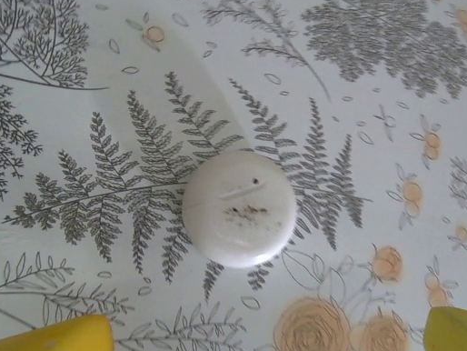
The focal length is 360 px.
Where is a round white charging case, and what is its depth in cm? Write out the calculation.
Location: (240, 208)
Endpoints: (213, 157), (265, 261)
Size in the image = √((265 - 213)² + (261 - 157)²) = 116 px
Real size ≈ 4.8 cm
Distance = focal length × real size / size in the image = 360 × 4.8 / 116 = 14.9 cm
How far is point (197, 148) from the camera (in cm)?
16.2
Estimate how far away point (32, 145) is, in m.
0.14
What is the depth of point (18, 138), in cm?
13.8
